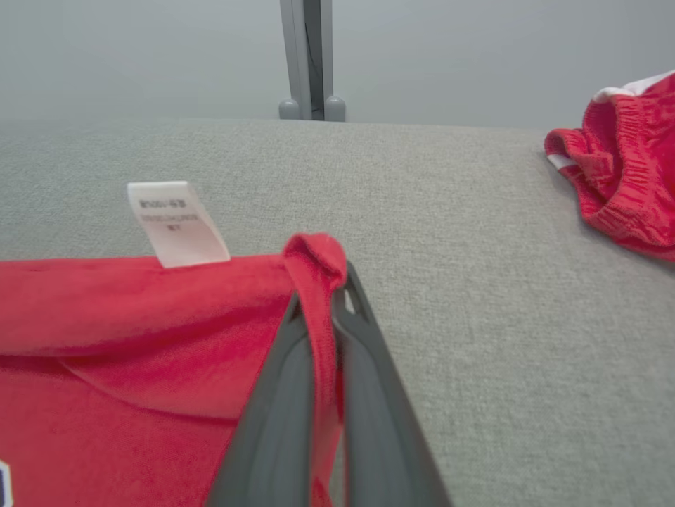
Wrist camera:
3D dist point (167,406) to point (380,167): 8.1 inches
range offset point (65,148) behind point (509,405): 6.1 inches
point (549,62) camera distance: 21.7 inches
